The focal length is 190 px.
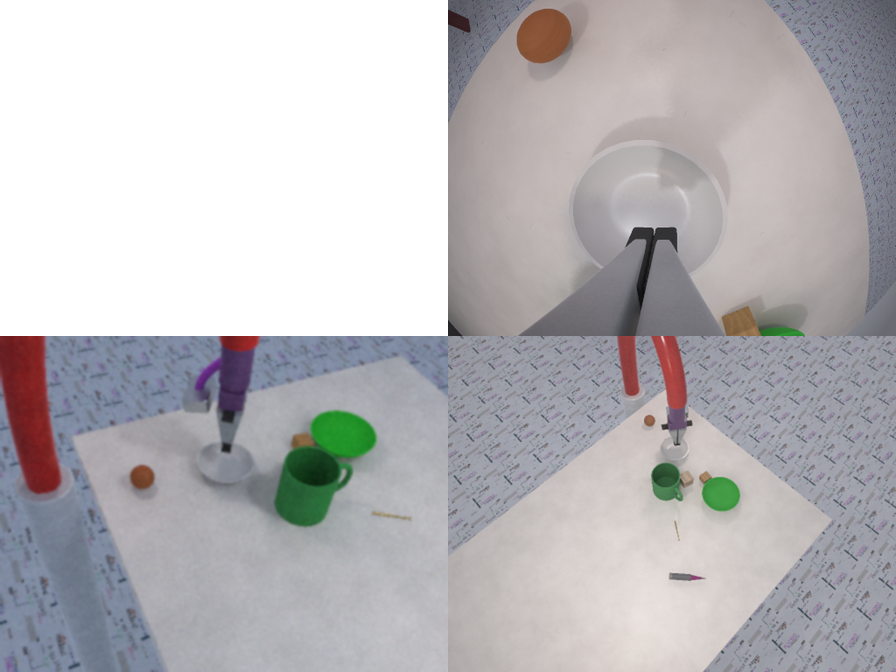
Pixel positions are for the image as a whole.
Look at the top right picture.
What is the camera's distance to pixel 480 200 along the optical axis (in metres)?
0.130

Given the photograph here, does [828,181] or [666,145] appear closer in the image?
[666,145]

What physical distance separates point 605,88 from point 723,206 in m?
0.105

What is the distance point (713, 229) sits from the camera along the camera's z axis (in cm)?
11.6

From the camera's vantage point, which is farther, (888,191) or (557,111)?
(888,191)

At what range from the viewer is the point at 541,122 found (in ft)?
0.391

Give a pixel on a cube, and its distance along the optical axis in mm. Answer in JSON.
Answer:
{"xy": [740, 323], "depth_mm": 130}

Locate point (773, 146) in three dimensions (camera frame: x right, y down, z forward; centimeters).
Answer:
(7.1, -1.5, 12.3)

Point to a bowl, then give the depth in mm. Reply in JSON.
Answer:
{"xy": [648, 200], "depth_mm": 124}

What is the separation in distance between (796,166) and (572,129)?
0.164m

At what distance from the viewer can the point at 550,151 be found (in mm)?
123

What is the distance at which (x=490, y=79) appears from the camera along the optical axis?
0.364ft

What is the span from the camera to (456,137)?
11.9 cm

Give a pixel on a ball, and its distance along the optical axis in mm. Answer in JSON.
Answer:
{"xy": [543, 36], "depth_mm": 79}

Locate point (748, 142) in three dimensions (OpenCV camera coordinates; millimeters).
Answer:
(51, -17, 123)

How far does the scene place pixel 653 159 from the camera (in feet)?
0.375

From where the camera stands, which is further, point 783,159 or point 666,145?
point 783,159

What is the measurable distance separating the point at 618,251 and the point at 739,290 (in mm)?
111

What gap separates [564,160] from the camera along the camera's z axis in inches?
4.88

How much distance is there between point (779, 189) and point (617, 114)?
12.6cm
